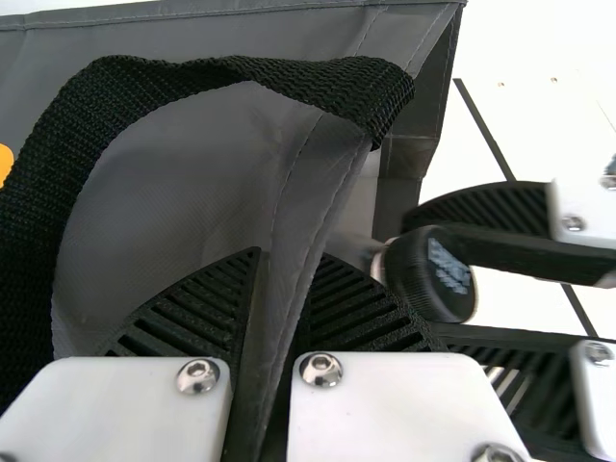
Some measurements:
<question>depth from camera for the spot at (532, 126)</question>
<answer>598 millimetres</answer>
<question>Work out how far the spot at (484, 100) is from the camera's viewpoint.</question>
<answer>583 millimetres</answer>
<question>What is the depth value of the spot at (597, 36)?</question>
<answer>613 millimetres</answer>
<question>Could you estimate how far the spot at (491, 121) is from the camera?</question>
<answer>570 millimetres</answer>
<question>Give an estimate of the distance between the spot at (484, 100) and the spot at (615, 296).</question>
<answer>339 millimetres</answer>
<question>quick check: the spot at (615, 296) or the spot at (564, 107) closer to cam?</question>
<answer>the spot at (615, 296)</answer>
